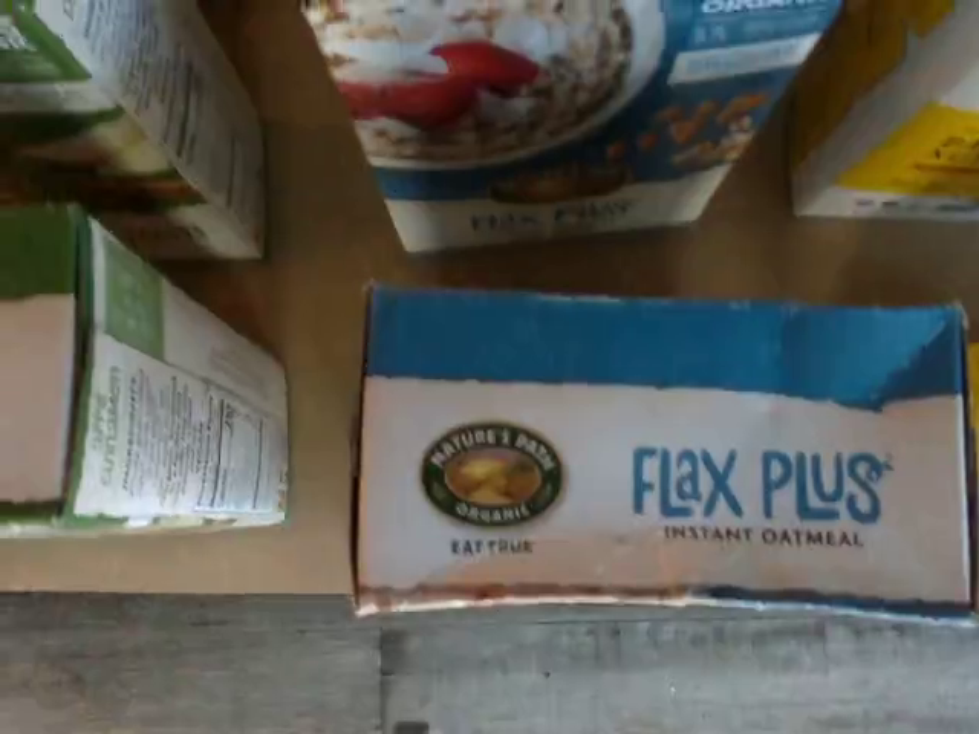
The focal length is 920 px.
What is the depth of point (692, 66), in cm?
23.8
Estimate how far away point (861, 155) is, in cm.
32.6
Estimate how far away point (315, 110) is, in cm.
39.8
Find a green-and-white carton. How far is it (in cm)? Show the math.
Position in the image: (175, 416)
Edge pixels: (143, 262), (143, 528)
Size in pixels = 528 − 262 = 266 px
True size ≈ 6.4 cm
Depth = focal length × true size ÷ size in pixels = 920 × 6.4 ÷ 266 = 22.1 cm
